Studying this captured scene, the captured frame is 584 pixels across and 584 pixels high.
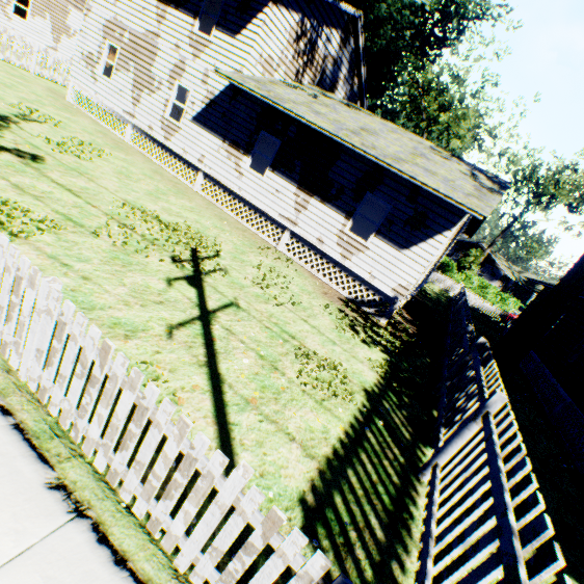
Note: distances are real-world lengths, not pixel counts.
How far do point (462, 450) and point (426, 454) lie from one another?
1447mm

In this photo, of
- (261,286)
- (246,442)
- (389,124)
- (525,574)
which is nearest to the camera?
(525,574)

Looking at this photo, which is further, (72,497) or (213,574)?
(72,497)

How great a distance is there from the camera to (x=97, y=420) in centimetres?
302

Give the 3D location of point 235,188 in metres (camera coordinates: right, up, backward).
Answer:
(-2.34, 4.28, -14.11)

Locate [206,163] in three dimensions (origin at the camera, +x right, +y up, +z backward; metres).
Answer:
(-3.69, 5.51, -14.71)

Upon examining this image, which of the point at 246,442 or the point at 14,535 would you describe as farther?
the point at 246,442

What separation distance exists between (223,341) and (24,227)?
162 inches

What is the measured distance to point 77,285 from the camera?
5.42 meters

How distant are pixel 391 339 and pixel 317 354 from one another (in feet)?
15.0

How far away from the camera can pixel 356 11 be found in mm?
15804

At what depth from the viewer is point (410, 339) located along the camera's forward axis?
478 inches

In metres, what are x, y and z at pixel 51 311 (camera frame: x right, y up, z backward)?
(-2.25, -0.19, -3.15)

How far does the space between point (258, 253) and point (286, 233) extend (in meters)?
1.95

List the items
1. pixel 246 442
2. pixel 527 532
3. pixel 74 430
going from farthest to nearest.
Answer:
pixel 246 442
pixel 74 430
pixel 527 532

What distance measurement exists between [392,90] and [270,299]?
31184mm

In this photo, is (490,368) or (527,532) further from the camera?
(490,368)

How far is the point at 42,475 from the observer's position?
111 inches

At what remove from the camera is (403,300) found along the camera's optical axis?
11.6 metres

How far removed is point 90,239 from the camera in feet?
22.7

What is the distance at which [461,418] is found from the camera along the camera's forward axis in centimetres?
584

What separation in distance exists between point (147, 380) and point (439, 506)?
4.24m

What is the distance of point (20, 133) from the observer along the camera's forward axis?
10310 mm
